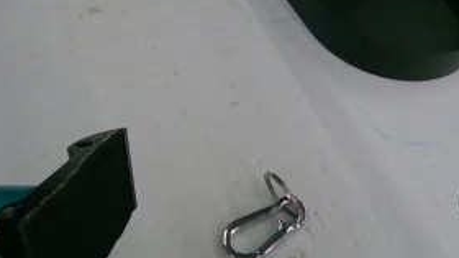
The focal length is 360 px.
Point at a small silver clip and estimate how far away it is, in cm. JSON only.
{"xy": [289, 206], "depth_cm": 19.3}
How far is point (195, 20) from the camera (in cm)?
26.2
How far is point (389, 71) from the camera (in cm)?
24.7
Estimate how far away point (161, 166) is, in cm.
20.2
